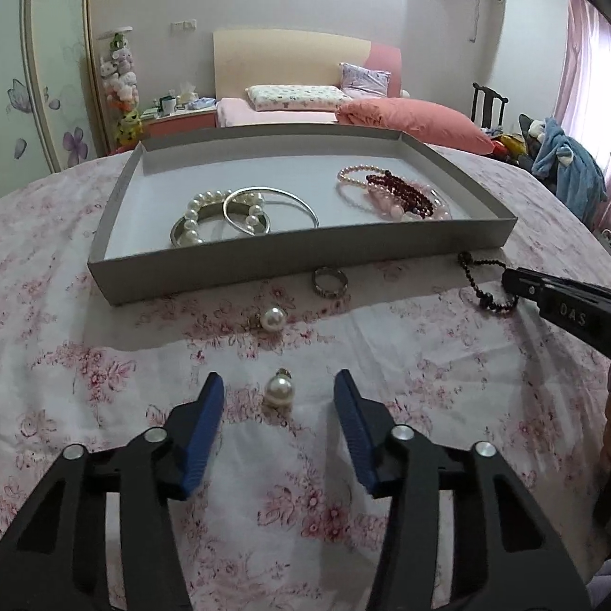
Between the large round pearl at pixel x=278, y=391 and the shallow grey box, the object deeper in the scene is the shallow grey box.
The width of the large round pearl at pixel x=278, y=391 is 0.5 inches.
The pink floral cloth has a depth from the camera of 4.9 inches.
